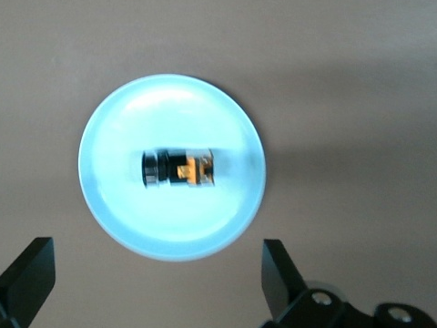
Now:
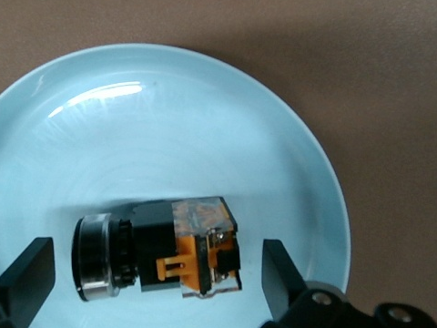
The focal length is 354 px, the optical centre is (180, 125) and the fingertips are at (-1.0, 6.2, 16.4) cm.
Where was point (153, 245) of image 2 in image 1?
[176, 162]
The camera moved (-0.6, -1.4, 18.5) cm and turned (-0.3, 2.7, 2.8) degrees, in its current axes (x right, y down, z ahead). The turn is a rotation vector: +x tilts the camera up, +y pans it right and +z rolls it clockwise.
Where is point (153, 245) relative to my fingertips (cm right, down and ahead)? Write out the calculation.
Same point in image 1: (176, 162)
Lens distortion: small
With the camera's turn undone = (176, 162) rotated by (0.3, -2.7, -2.8) degrees = (161, 161)
Disparity in y = 161 - 245 = -84 px
Pixels from centre = 161 - 125 = 36 px
Depth = (focal length * move down - pixels from centre * move ahead) / disparity = (354 * (-1.4) - 36 * 18.5) / (-84) = (-495.6 - 666) / (-84) = -1161.6 / (-84) = 13.8 cm
Right of the camera = (x - centre x) * depth / focal length = (153 - 180) * 13.8 / 354 = -1.1 cm
Down from the camera = (y - centre y) * depth / focal length = (245 - 125) * 13.8 / 354 = 4.7 cm
Offset = (right, down, depth) - fingertips = (-1.1, 4.7, 13.8) - (-1.0, 6.2, 16.4) = (-0.1, -1.5, -2.6) cm
Between the fingers? maybe
